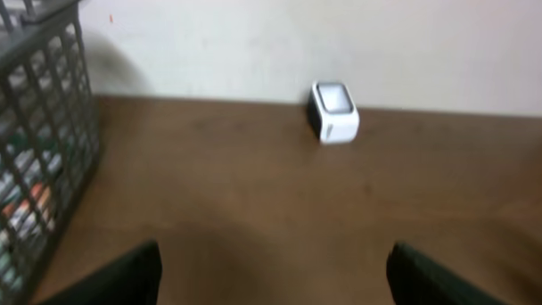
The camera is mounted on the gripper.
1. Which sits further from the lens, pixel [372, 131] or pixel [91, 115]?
Of pixel [91, 115] and pixel [372, 131], the more remote from the camera is pixel [372, 131].
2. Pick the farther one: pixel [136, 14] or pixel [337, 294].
Seen from the camera, of pixel [136, 14] and pixel [337, 294] the further one is pixel [136, 14].
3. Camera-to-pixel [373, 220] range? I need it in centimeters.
Seen from the camera, pixel [373, 220] lies at a depth of 50.2 centimeters.
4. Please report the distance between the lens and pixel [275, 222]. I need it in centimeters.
Pixel [275, 222] appears at a camera distance of 47.3 centimeters.
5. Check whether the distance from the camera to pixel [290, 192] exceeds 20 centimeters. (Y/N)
Y
